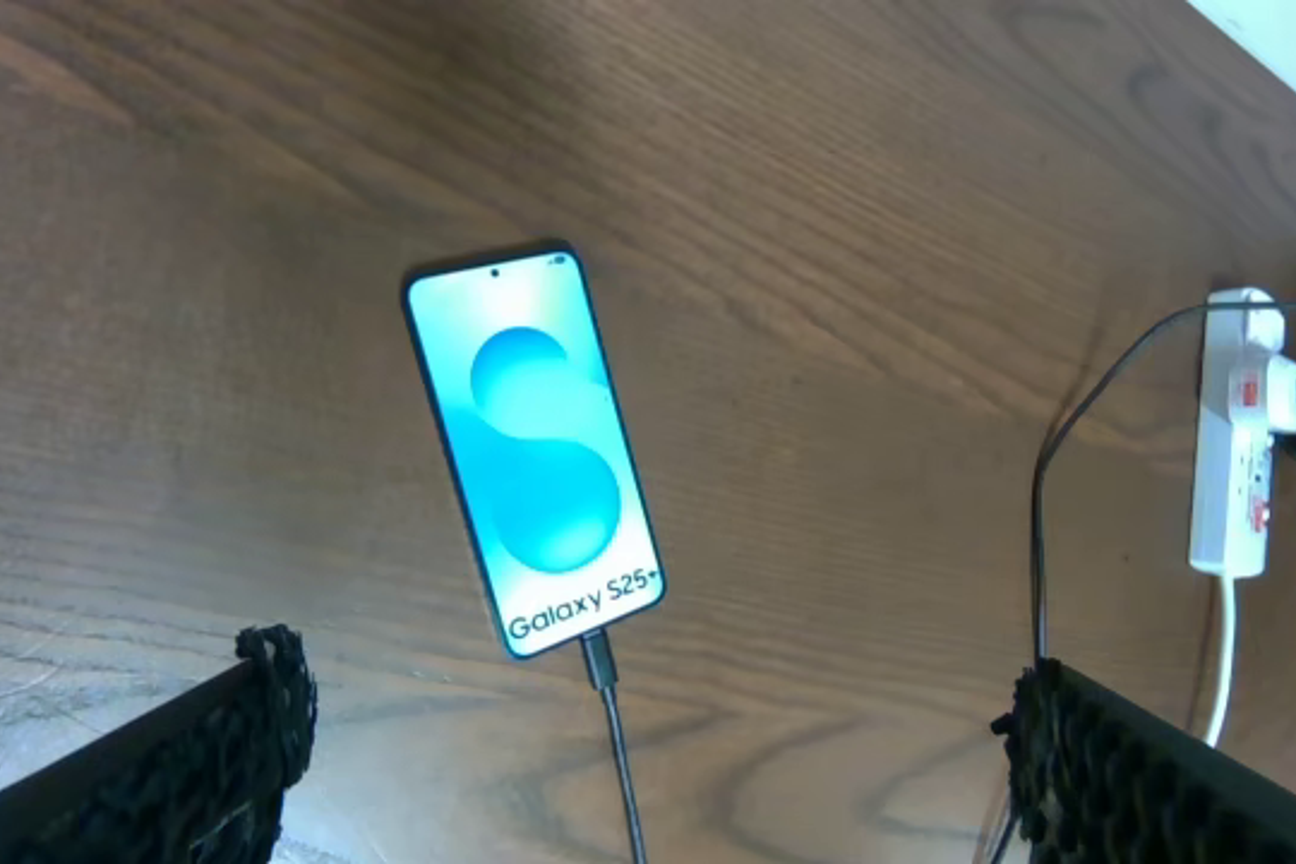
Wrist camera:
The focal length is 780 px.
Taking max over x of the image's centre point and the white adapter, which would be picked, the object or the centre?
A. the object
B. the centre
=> A
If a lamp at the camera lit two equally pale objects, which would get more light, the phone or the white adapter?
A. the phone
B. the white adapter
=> A
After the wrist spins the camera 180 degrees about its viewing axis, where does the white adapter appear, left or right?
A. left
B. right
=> A
